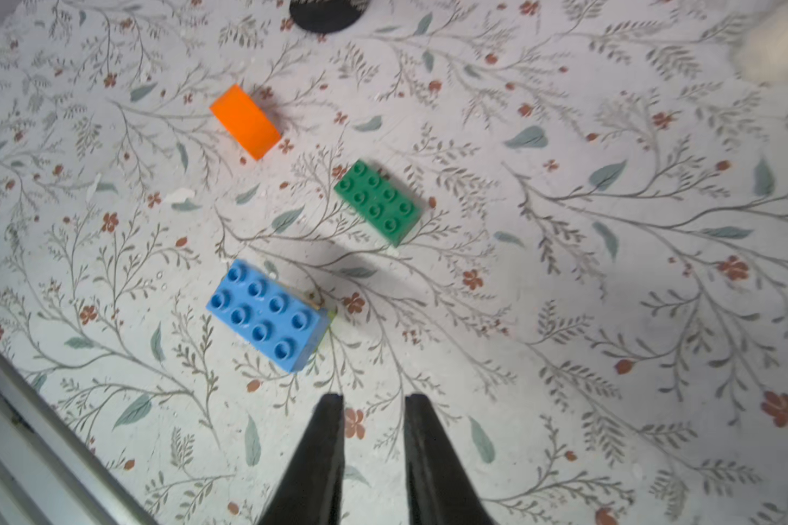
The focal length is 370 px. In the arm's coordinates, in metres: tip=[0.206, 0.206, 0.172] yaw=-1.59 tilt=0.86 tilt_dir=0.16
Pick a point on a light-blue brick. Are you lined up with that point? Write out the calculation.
Light-blue brick: pixel (277, 322)
Going straight down, the gripper lands at: (426, 384)
Offset right in the picture ≈ -0.074 m
Offset up in the picture ≈ 0.032 m
Picture right, in the arm's axes = (cos(yaw), sin(yaw)) = (cos(-1.59), sin(-1.59)) = (-0.019, -1.000)
Picture up, in the arm's axes = (-sin(yaw), cos(yaw)) = (1.000, -0.019)
Move = offset right × picture right + offset up × picture up = -0.074 × (-0.019, -1.000) + 0.032 × (1.000, -0.019) = (0.033, 0.073) m
New position = tip + move = (0.206, 0.206) + (0.033, 0.073) = (0.239, 0.279) m
Length of the move = √(0.033² + 0.073²) = 0.080 m
Lined up (within 0.02 m)? 0.080 ≥ 0.02, so no
